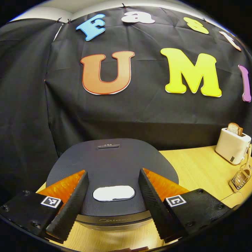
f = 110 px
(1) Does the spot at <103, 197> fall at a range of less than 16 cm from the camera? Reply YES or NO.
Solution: YES
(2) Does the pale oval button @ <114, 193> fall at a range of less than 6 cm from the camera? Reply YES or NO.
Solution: NO
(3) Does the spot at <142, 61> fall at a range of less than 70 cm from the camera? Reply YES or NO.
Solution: YES
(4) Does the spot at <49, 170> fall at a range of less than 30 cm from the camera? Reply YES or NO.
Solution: NO
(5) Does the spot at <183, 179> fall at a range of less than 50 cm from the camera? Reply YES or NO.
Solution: YES
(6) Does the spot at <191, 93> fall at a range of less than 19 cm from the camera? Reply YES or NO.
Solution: NO
